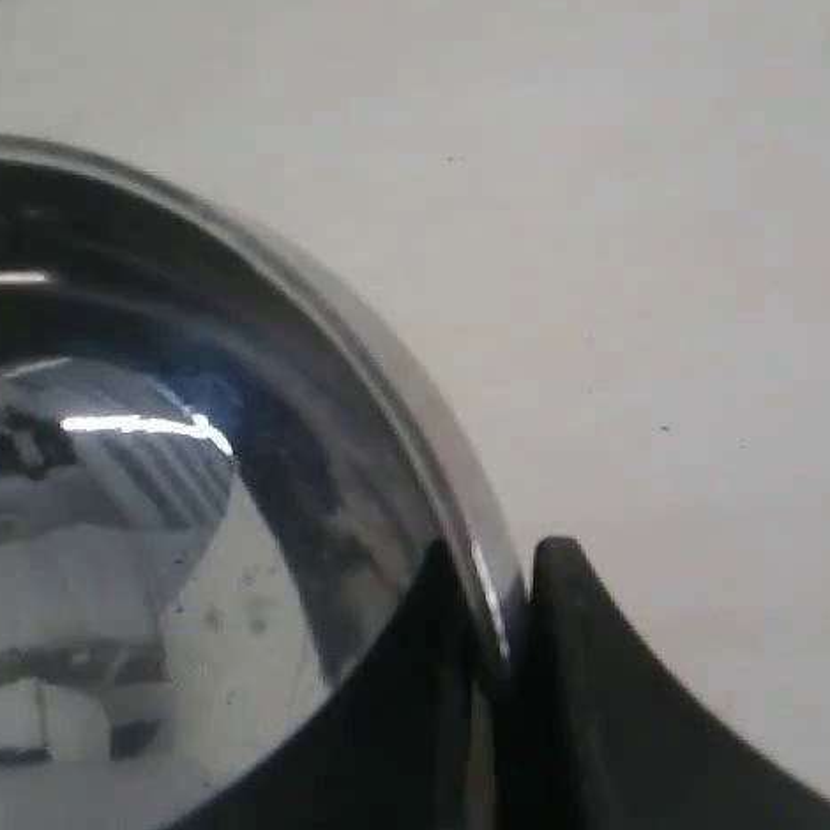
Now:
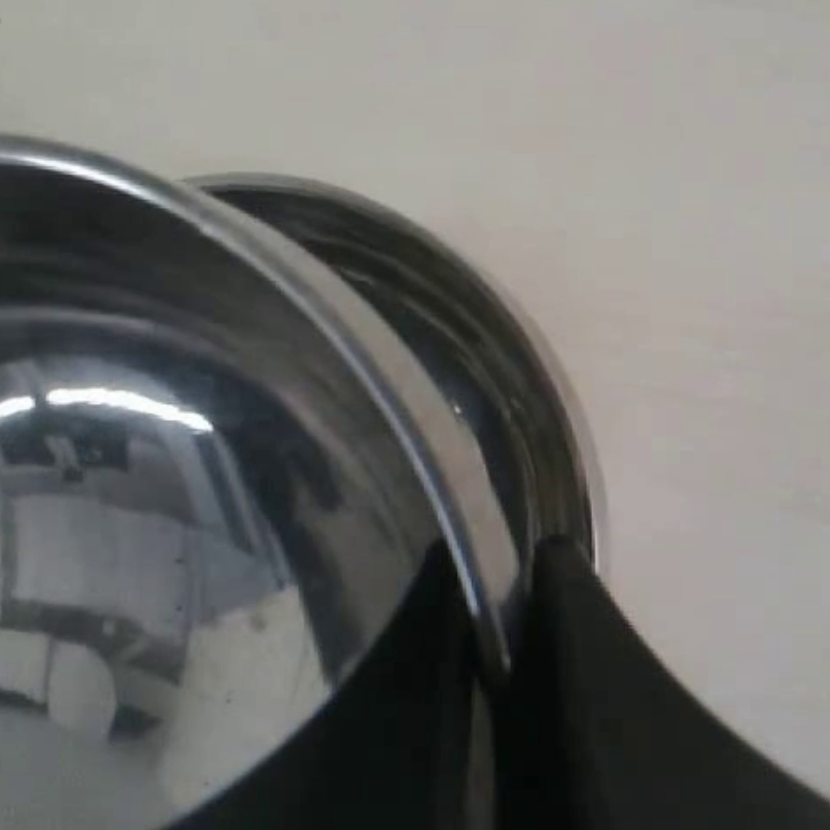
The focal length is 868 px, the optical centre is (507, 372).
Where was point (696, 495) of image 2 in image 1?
out of view
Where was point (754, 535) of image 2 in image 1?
out of view
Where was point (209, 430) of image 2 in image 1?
moved
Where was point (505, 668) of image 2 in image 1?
on the gripper
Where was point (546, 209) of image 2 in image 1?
out of view
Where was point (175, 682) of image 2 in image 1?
moved
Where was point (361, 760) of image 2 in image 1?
on the gripper
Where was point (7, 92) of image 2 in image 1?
out of view
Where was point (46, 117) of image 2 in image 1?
out of view
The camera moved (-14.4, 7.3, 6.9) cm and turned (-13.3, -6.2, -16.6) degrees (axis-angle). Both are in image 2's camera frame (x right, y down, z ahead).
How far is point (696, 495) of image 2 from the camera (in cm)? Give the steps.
In image 1: out of view, so can't triangulate
Depth by eye ≈ 20.0 cm
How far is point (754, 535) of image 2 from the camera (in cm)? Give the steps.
In image 1: out of view, so can't triangulate
Depth by eye ≈ 19.6 cm
